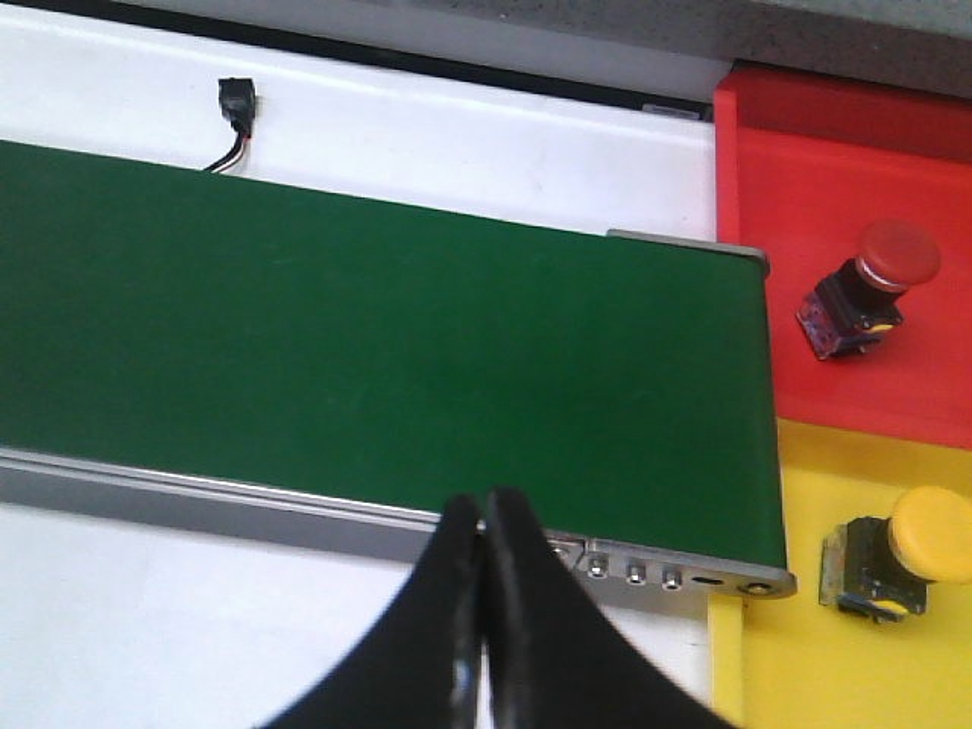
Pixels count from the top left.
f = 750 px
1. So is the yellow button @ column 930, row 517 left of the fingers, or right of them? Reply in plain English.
Compared with the jaws, the yellow button @ column 930, row 517 is off to the right.
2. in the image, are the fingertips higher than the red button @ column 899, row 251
No.
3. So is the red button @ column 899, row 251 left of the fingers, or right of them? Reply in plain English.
Compared with the jaws, the red button @ column 899, row 251 is off to the right.
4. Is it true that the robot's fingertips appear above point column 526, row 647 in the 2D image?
Yes.
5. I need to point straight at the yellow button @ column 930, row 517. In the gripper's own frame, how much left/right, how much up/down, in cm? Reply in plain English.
In the end effector's frame, pointing the fingers straight at the yellow button @ column 930, row 517 calls for a shift of 16.7 cm to the right and 9.1 cm down.
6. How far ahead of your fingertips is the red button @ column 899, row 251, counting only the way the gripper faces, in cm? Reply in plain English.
Measured along the approach axis, the fingertips are short of the red button @ column 899, row 251 by 25.3 cm.
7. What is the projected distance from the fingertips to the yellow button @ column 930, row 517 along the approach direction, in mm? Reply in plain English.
Moving straight along its axis, the tool tip reaches the level of the yellow button @ column 930, row 517 after 150 mm.
